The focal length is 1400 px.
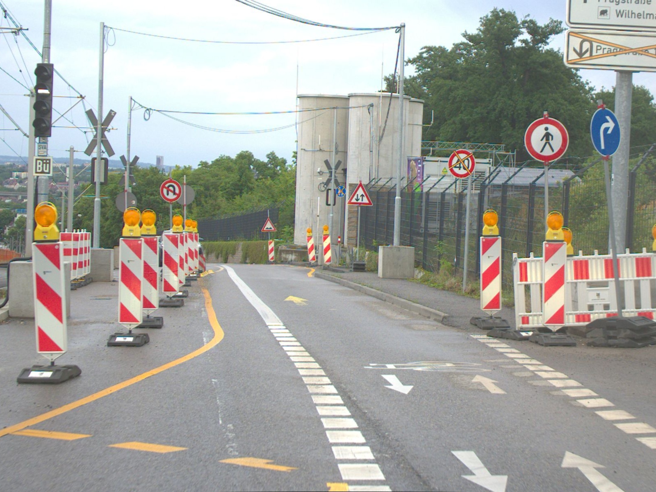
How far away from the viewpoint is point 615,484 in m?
8.18

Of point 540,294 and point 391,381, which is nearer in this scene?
point 391,381

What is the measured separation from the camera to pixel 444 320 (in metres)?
20.7

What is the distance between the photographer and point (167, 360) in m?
14.9

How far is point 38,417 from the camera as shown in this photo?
10.6 metres

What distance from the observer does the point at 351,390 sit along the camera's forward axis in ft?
41.4

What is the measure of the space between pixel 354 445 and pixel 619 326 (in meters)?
8.88

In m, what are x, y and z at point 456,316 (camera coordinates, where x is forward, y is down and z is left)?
(21.16, 1.06, -1.94)

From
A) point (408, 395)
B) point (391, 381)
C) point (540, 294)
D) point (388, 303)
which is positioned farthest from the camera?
point (388, 303)

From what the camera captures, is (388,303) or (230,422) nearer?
(230,422)

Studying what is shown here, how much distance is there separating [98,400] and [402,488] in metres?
4.25

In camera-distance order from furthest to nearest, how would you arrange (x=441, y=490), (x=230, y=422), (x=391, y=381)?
(x=391, y=381), (x=230, y=422), (x=441, y=490)

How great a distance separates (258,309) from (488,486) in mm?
15375

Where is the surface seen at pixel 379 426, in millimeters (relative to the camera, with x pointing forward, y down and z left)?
(10349, 1320, -380)

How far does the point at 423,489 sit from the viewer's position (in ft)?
26.4

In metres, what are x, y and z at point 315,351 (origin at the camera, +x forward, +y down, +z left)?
(16.10, 1.20, 0.14)

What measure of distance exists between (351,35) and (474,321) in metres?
18.8

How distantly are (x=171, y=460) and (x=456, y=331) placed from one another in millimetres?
10773

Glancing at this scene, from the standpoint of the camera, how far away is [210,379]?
13337mm

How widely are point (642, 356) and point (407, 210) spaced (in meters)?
26.6

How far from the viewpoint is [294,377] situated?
43.5ft

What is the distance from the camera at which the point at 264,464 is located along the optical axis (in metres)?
8.69

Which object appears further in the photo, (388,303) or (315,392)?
(388,303)
